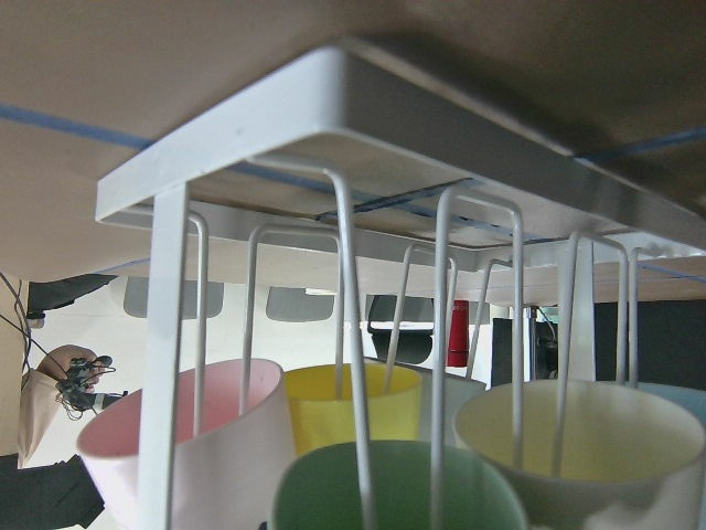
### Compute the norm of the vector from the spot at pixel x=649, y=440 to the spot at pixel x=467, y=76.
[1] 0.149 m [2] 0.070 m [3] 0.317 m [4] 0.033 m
[1]

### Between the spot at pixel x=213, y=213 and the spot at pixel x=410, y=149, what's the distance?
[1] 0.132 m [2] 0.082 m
[1]

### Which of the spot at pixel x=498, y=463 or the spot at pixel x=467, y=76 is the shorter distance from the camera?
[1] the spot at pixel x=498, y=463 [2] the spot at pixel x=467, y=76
[2]

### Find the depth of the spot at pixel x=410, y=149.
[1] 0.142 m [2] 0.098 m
[2]

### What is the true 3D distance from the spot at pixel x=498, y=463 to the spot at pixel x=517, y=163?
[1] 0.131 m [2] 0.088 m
[2]

